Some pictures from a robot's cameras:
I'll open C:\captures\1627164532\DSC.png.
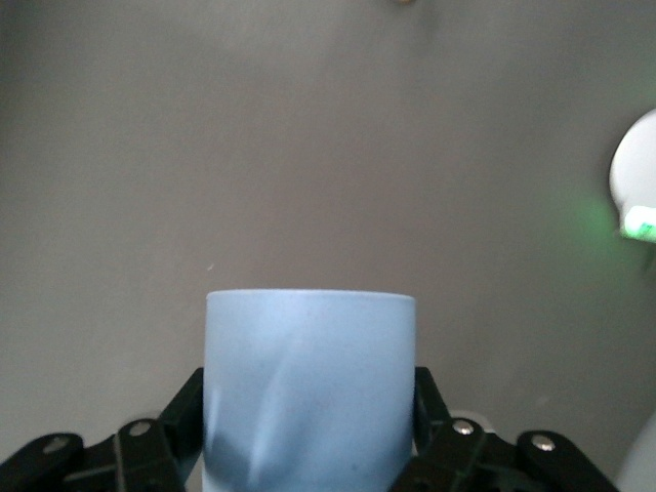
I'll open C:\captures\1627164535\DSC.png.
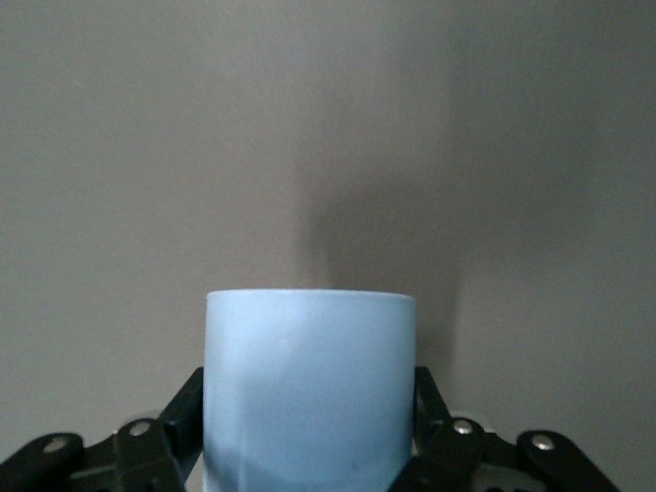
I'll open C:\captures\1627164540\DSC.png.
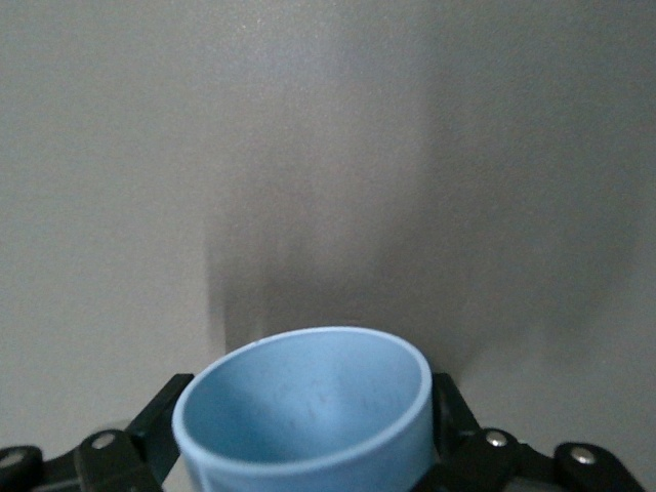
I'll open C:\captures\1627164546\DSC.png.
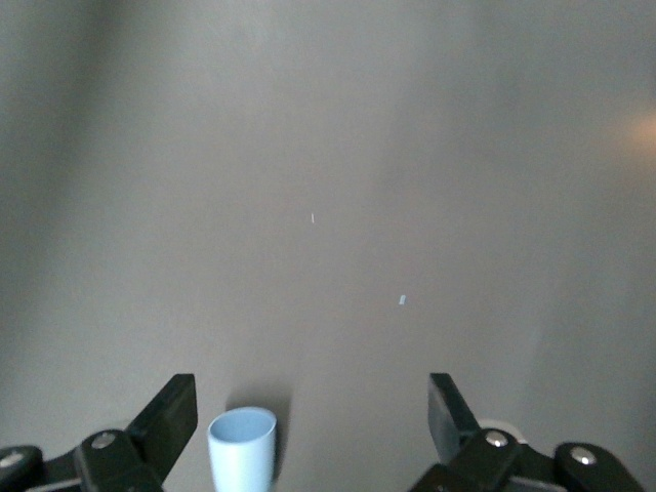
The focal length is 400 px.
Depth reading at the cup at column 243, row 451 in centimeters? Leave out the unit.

46.3

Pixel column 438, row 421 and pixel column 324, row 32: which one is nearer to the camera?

pixel column 438, row 421

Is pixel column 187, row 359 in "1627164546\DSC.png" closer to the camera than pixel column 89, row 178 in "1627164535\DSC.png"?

No.

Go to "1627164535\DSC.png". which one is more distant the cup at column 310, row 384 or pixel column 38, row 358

pixel column 38, row 358

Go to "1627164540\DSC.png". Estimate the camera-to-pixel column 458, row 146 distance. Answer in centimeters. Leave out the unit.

14.7

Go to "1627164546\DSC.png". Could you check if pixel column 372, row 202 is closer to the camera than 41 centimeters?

No.

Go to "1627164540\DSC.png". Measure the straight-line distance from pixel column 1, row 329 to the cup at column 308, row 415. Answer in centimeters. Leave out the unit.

14.3

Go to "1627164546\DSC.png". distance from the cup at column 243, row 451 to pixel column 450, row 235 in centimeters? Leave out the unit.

37.3

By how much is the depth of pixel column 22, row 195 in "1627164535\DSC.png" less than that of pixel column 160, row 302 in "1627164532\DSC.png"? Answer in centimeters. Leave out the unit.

30.1

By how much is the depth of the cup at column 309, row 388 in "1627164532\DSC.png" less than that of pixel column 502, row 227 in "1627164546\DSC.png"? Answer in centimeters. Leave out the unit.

43.4

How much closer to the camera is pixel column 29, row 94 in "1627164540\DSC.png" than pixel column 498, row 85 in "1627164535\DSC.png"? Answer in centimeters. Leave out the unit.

4.9

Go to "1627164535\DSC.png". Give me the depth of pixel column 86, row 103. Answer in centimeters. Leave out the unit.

23.1

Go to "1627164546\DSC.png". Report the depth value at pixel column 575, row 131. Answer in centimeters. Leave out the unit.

54.4

